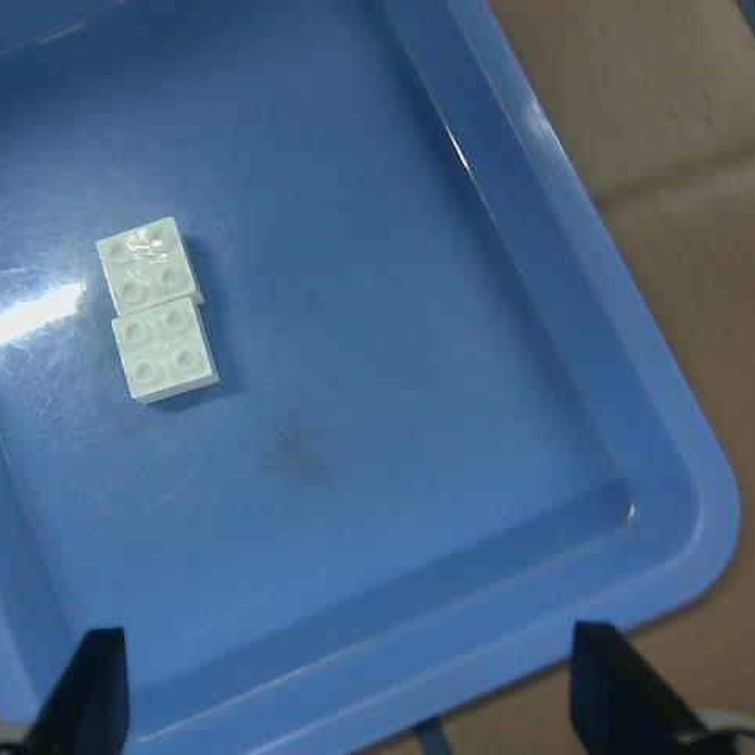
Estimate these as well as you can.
Query: Which way is the shallow rectangular blue plastic tray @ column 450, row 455 from the fingertips, left or right, and how far? (Unit: cm) Positive means right.
Result: 4.9
Query: From the jaws, how far left or right is the block @ column 164, row 346? (Unit: cm) Use signs: + is right.
Result: -6.0
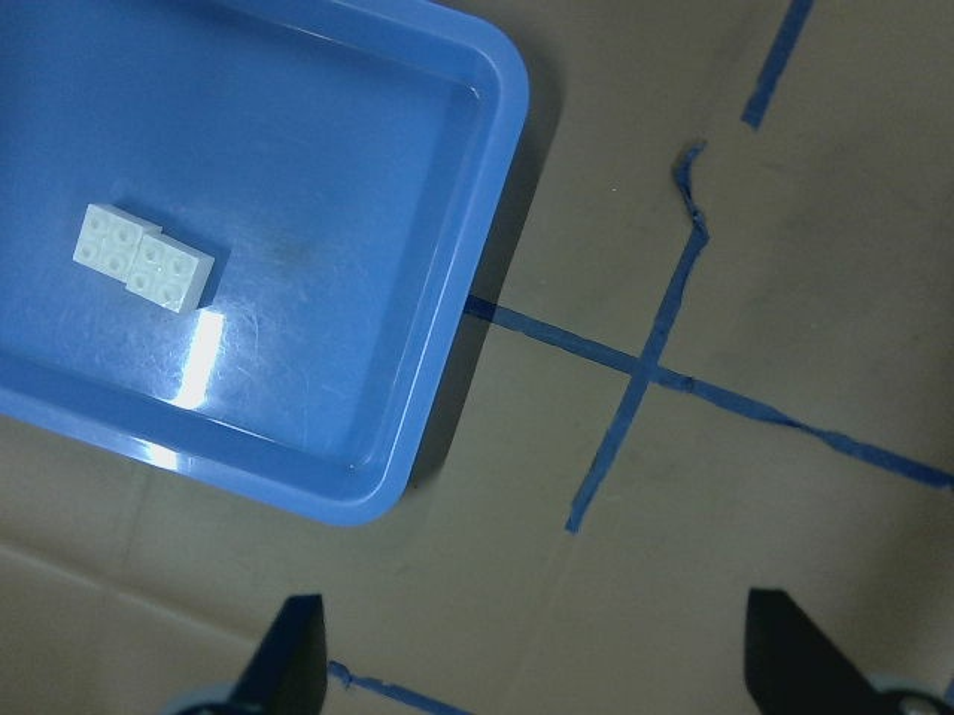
Query: Which way is the block @ column 170, row 271 from the fingertips, left or right, and how far? (Unit: cm) Count right as positive.
Result: -17.6
Query: From the jaws, how far left or right is the shallow rectangular blue plastic tray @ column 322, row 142? (Unit: cm) Use signs: + is right.
Result: -9.6
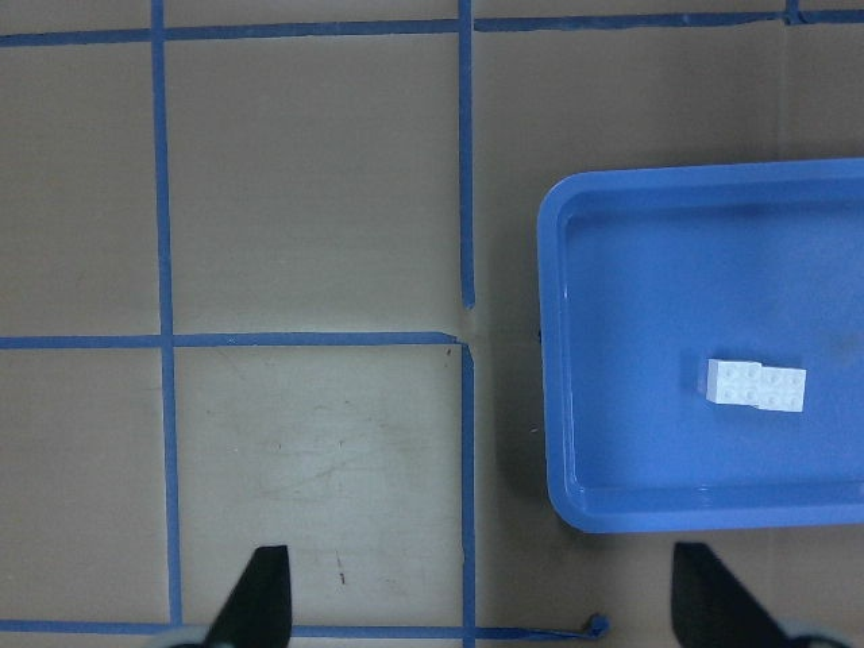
Query: Which way is the shallow rectangular blue plastic tray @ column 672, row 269 from the fingertips, left or right, and how far? (Unit: cm) Positive means right.
Result: 16.8
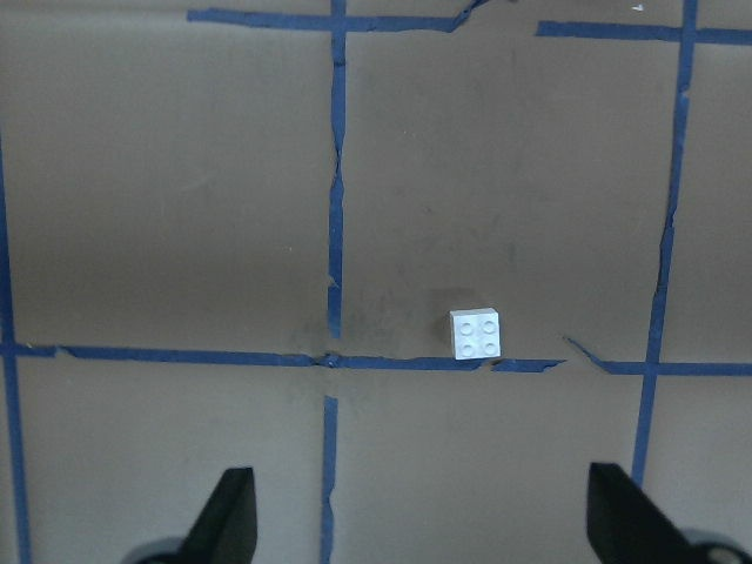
Query: Which way is the block from the fingertips, left or right, and how far? (Unit: cm) Use signs: + is right.
Result: 5.6
